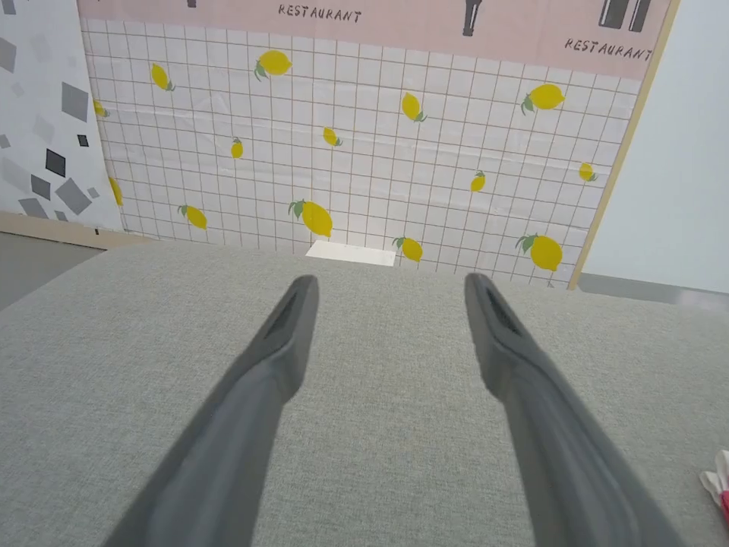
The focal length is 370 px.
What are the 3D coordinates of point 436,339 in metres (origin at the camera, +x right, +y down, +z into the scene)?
(0.061, 0.057, 0.322)

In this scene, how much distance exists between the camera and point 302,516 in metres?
0.200

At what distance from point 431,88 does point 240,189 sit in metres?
0.494

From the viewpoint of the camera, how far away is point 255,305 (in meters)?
0.353

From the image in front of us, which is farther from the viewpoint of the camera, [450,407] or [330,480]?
[450,407]

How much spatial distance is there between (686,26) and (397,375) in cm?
101.6

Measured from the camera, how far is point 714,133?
32.56 inches

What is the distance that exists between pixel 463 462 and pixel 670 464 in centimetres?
13.5

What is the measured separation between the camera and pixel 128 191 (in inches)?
37.31

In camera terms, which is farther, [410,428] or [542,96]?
[542,96]

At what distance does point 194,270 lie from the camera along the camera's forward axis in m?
0.402

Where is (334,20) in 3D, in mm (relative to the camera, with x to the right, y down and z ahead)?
(-59, -486, 698)

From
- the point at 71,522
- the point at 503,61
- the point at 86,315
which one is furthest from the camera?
the point at 503,61

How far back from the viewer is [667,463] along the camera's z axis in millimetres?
229

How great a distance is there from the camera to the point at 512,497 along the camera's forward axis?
0.209 m

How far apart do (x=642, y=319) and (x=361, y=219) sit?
617 millimetres

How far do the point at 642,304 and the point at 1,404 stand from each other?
583 millimetres

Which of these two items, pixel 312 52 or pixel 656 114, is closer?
pixel 312 52

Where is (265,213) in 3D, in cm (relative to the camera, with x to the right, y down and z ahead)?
(-24.4, -14.9, 92.1)

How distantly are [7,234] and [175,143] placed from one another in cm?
66.4

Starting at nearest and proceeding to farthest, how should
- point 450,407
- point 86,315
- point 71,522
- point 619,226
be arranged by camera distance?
1. point 71,522
2. point 450,407
3. point 86,315
4. point 619,226

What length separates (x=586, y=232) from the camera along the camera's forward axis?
81.2 cm

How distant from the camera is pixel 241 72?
30.33 inches
